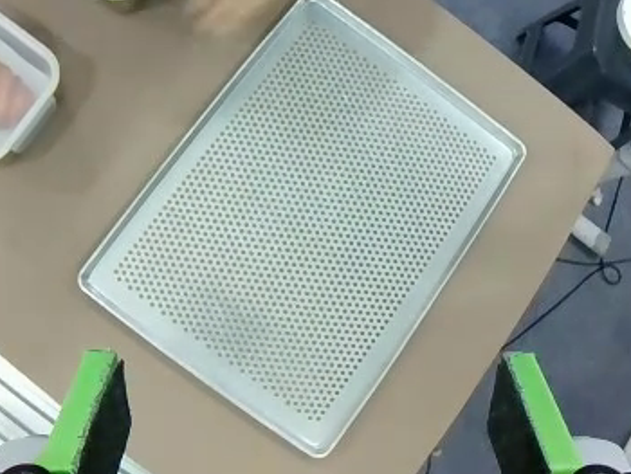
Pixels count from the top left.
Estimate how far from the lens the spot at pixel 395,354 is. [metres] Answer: approx. 0.659 metres
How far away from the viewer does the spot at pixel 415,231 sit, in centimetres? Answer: approx. 68.6 centimetres
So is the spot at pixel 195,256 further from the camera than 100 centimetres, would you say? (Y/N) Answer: N
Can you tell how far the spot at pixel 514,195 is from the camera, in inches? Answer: approx. 27.8 inches
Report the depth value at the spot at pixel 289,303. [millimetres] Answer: approx. 660 millimetres
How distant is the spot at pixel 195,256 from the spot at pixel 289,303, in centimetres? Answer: approx. 10.6 centimetres
